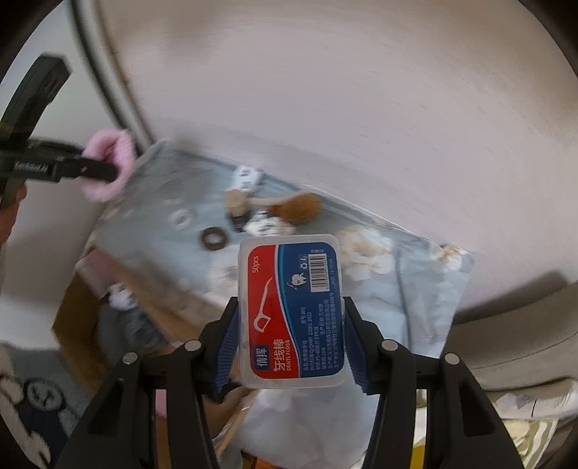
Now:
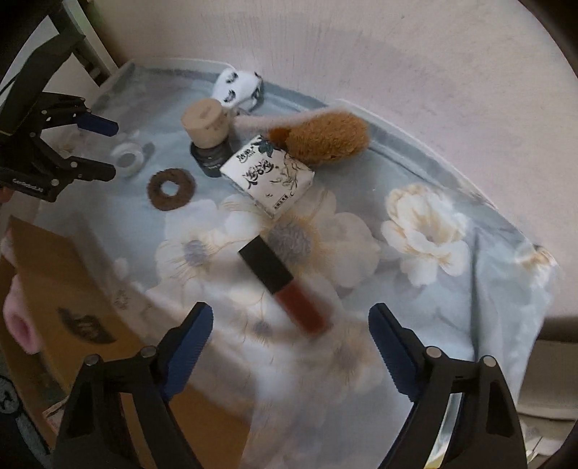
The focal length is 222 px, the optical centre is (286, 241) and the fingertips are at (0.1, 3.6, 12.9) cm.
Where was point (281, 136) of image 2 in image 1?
[276, 209]
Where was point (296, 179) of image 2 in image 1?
[286, 231]
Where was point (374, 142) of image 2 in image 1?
[326, 206]
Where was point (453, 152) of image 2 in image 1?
[369, 203]
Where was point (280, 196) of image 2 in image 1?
[277, 240]
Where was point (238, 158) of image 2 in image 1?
[253, 221]
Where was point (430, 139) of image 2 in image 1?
[354, 199]
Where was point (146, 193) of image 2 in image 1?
[197, 241]
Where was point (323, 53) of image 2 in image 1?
[295, 159]
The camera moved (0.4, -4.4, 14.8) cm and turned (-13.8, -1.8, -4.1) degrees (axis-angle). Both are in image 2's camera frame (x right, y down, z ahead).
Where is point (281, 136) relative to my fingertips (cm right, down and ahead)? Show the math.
In image 1: (276, 209)
Lens distortion: too large to triangulate
Depth ~ 15.9 cm
Right of the camera ~ -0.4 cm
Down from the camera ~ -8.2 cm
From the fingertips = (right, down, depth) - fingertips = (-0.4, -8.2, 15.9) - (0.1, 3.6, 12.9) = (-0.5, -11.8, 3.0) cm
If I closed now, would that point be between the fingertips? no
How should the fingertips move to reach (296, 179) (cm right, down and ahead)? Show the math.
In image 1: (286, 231)
Lens distortion: small
Without the rotation = (286, 231) rotated by (13.8, 1.8, 4.1) degrees = (296, 176)
Parallax in y = 176 - 179 = -3 px, too small to triangulate
Depth ~ 15.2 cm
Right of the camera ~ 0.8 cm
Down from the camera ~ -4.4 cm
From the fingertips = (right, down, depth) - fingertips = (0.8, -4.4, 15.2) - (0.1, 3.6, 12.9) = (0.7, -8.0, 2.3) cm
If I closed now, would that point be between the fingertips? no
